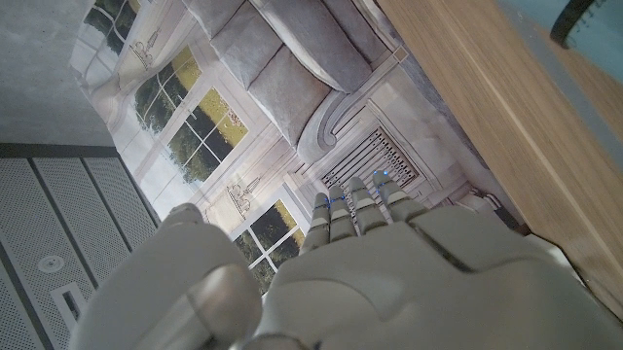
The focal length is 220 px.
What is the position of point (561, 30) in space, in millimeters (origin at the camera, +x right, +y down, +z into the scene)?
(138, -76, 118)

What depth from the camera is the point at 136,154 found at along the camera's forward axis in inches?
27.36

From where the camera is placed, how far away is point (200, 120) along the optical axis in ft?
2.014

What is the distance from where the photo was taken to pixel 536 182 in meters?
0.325

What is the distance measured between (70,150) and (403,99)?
1800 millimetres

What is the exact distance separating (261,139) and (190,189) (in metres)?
0.273

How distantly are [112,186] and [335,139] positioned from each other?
1515 millimetres

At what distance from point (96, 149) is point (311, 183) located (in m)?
1.630

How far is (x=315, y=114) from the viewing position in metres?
0.545

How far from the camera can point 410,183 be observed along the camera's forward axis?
1.631ft

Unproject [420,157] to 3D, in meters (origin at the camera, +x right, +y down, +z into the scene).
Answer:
(0.252, -0.052, 0.490)

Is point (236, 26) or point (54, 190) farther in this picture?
point (54, 190)

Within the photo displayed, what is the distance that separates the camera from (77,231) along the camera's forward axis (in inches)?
42.36

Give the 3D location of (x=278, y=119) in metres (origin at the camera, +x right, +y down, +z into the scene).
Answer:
(-0.078, -0.154, 0.574)

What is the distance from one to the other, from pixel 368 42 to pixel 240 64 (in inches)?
12.62

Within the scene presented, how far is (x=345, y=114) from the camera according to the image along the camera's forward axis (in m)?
0.525

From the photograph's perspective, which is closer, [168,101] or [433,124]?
[433,124]

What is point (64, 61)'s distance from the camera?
0.913m

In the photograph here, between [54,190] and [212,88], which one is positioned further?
[54,190]

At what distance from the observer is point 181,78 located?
2.006 feet

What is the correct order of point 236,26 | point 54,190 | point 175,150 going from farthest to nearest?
point 54,190
point 175,150
point 236,26

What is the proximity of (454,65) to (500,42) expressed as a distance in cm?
11.9

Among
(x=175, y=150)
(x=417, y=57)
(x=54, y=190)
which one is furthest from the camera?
(x=54, y=190)
